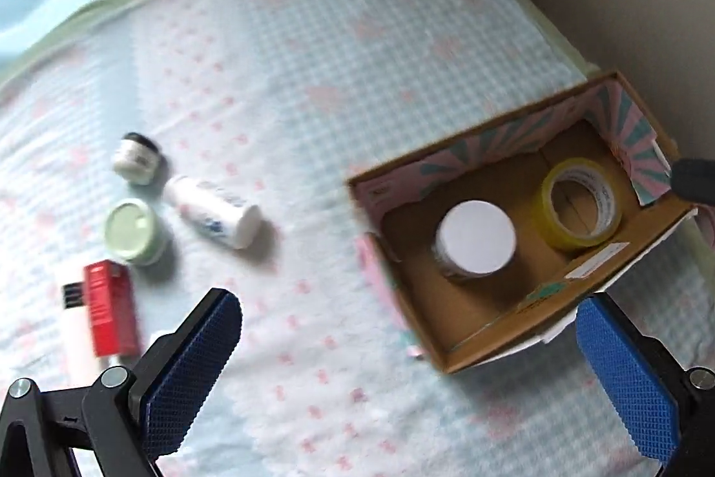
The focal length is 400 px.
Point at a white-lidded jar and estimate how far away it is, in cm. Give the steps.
Location: (476, 237)
Endpoints: (434, 239), (516, 239)
Size in pixels = 516 - 434 = 82 px
Physical size ~ 7.5 cm
Distance from the camera = focal length * physical size / size in pixels = 400 * 7.5 / 82 = 36.6 cm
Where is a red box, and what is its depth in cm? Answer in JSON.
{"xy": [109, 315], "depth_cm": 30.7}
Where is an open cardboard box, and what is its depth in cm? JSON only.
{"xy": [546, 321], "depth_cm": 29.3}
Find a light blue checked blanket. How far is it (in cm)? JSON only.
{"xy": [294, 57], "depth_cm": 48.0}
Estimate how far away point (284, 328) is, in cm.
36.3
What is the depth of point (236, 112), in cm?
44.5
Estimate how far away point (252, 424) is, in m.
0.321
